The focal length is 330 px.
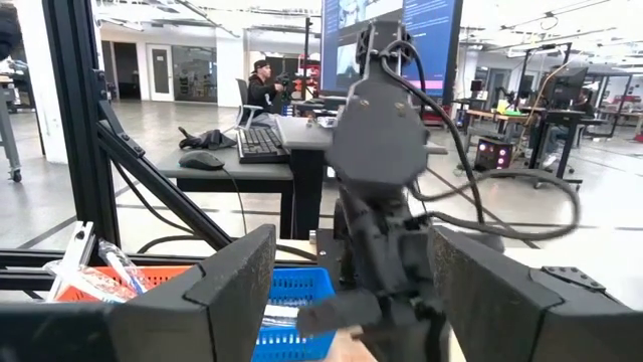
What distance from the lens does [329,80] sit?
118.4cm

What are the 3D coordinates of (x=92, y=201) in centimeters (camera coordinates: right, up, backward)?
(-29.2, -2.5, -41.6)

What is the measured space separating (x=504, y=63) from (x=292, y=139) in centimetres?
501.8

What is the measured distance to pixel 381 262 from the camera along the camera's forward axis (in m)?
0.215

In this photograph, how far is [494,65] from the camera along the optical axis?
15.651 ft

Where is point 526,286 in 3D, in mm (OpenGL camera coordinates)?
(41, -21, -65)

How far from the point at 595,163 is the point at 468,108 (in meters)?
2.029

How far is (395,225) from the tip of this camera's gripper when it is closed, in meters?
0.127

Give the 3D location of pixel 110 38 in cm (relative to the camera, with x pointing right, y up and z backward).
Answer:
(-292.6, 198.0, -449.4)

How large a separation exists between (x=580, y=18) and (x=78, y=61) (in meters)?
5.886

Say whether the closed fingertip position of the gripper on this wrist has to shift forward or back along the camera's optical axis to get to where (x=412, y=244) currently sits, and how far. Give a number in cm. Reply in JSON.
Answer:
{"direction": "forward", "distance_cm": 11.3}

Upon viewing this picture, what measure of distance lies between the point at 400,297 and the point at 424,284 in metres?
0.020

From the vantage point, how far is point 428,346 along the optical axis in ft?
0.706

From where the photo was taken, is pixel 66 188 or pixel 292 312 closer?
pixel 292 312

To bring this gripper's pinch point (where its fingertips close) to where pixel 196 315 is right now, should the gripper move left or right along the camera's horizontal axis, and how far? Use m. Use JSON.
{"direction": "left", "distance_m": 0.032}

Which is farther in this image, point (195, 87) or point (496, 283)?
point (195, 87)

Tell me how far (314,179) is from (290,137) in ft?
0.475

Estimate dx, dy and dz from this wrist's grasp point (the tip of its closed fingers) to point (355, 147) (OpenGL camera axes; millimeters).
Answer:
(10, 40, -92)

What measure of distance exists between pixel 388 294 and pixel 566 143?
4.661m

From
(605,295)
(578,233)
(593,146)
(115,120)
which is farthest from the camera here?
(593,146)

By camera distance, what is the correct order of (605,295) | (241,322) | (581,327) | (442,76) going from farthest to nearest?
(442,76) > (605,295) > (241,322) > (581,327)

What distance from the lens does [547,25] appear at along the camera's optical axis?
14.785 ft

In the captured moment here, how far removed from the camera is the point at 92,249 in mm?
427

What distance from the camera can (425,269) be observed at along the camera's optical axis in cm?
21.7

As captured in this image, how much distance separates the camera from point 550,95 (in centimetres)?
390.2

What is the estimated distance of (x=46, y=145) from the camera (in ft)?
11.266

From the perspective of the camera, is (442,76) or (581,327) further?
(442,76)
